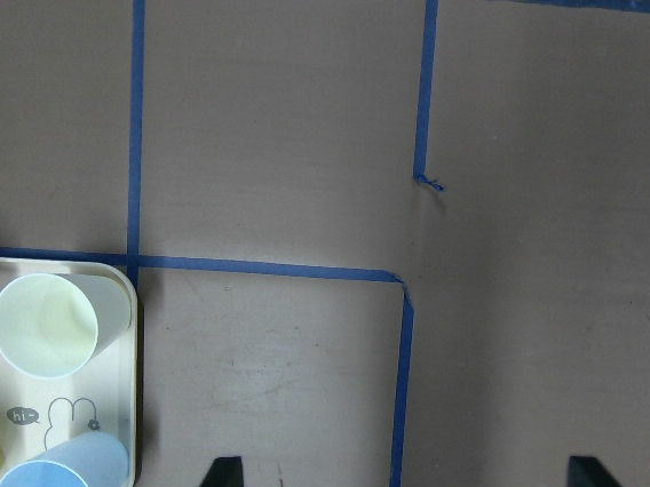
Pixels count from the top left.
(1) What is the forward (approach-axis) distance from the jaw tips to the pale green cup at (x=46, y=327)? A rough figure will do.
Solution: The pale green cup at (x=46, y=327): 11 inches.
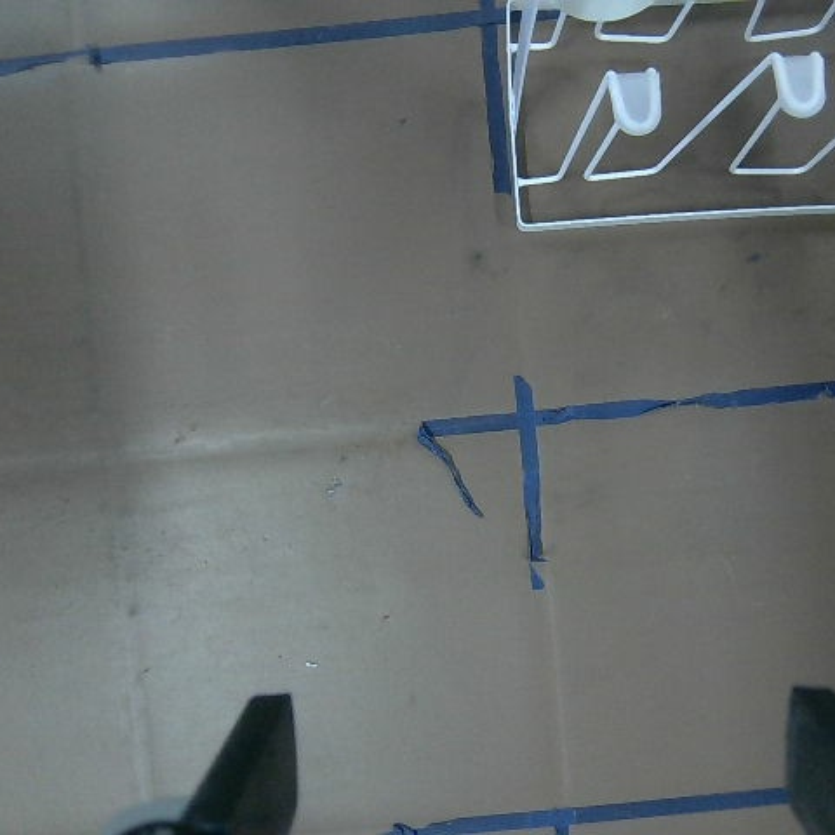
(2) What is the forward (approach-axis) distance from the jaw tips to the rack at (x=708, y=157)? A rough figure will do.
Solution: The rack at (x=708, y=157): 13 inches.
